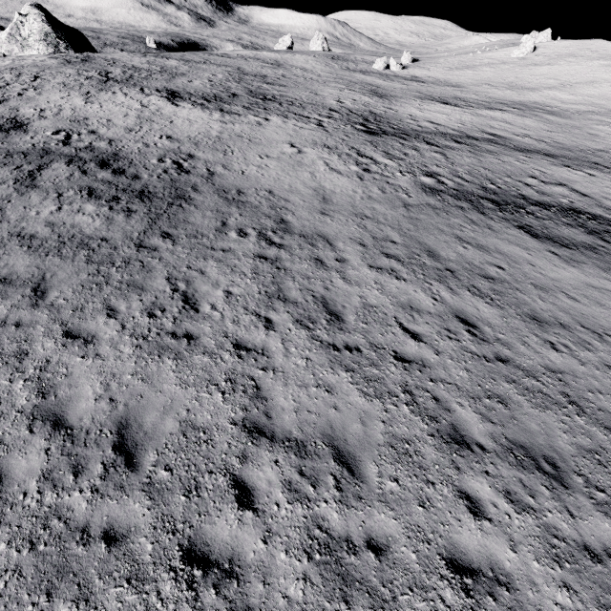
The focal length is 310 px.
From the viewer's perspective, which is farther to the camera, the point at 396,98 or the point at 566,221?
the point at 396,98

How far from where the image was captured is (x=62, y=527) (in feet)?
15.5

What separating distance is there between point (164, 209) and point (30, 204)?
491 centimetres

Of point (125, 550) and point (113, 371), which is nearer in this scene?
point (125, 550)

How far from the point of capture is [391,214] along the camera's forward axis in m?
14.5

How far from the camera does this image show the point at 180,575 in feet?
14.6

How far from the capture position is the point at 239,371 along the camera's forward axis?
713 centimetres

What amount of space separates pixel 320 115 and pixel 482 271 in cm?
2597

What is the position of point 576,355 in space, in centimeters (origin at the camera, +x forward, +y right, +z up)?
(864, 766, -142)

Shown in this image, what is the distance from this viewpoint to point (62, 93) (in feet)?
85.0

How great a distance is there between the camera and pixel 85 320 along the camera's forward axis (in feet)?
25.7

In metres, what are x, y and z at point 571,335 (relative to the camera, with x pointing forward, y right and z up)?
(9.26, 8.06, -0.91)

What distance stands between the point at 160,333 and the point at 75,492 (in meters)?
3.58

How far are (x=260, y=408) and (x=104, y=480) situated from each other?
114 inches

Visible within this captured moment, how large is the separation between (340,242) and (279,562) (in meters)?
9.88

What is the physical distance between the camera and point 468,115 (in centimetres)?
3662

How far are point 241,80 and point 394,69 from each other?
4264 centimetres

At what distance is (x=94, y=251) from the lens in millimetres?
10016

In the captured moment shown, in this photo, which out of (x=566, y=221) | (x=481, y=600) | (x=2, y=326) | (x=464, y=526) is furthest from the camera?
(x=566, y=221)

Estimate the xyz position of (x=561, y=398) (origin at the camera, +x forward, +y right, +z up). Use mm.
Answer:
(7480, 6277, -2279)

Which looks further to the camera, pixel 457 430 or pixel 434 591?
pixel 457 430

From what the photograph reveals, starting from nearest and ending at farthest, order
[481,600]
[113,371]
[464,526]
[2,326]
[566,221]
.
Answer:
[481,600] → [464,526] → [113,371] → [2,326] → [566,221]

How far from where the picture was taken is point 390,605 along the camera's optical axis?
443 centimetres
